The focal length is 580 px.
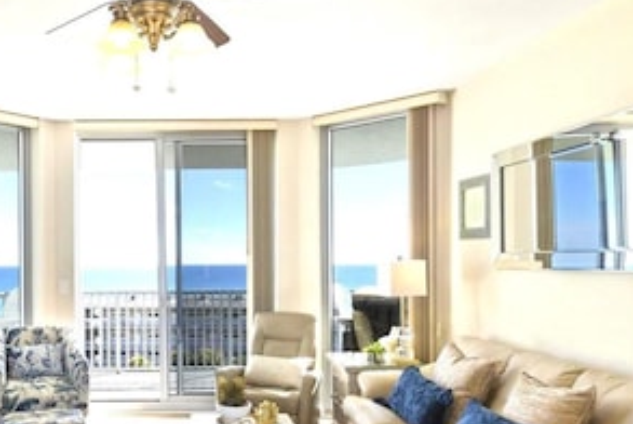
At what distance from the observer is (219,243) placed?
5.33m

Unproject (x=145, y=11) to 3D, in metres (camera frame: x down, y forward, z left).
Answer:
(-0.71, 2.05, 0.62)

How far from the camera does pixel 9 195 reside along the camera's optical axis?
4678 millimetres

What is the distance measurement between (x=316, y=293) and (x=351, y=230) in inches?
24.6

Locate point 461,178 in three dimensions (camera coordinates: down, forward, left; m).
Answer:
(-0.23, 4.68, -0.99)

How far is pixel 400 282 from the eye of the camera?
14.5 feet

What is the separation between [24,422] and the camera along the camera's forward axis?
3341mm

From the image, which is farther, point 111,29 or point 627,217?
point 627,217

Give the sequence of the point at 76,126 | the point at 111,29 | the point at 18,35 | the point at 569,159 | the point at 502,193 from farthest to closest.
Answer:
the point at 76,126
the point at 502,193
the point at 569,159
the point at 18,35
the point at 111,29

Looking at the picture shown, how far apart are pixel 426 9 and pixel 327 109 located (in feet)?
6.54

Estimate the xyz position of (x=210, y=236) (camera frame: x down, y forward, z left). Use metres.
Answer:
(0.23, 5.30, 1.00)

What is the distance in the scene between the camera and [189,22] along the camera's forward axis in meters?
2.18

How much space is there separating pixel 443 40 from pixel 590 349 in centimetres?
183

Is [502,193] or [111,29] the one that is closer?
[111,29]

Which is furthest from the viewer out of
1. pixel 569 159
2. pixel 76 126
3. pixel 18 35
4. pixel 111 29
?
pixel 76 126

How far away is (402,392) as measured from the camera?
370 centimetres

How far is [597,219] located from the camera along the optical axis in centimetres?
330

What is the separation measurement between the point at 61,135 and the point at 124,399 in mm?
2487

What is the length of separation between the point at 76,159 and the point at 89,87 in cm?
110

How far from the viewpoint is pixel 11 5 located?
2.60 m

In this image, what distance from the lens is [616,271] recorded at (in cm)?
315

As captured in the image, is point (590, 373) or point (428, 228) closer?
point (590, 373)

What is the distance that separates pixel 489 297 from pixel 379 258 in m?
1.03
